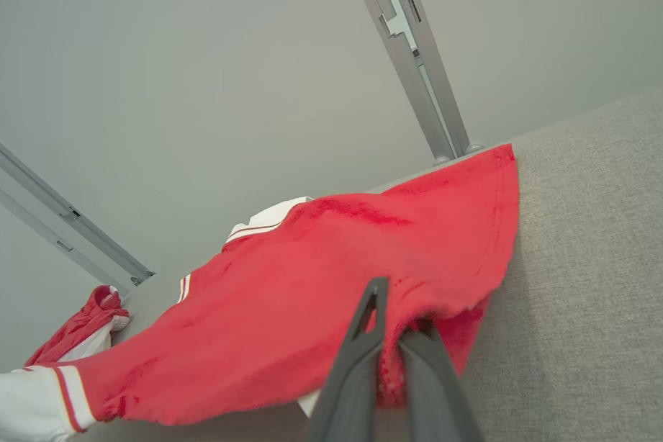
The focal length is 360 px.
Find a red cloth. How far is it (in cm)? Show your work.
Pixel: (233, 353)
Endpoints: (82, 380), (509, 258)
Size in pixels = √((509 - 82)² + (380 - 258)²) = 444 px
Real size ≈ 30.6 cm
Depth = focal length × real size / size in pixels = 360 × 30.6 / 444 = 24.8 cm
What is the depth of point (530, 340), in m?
0.20
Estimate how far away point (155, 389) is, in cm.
24.8
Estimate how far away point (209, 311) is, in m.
0.30
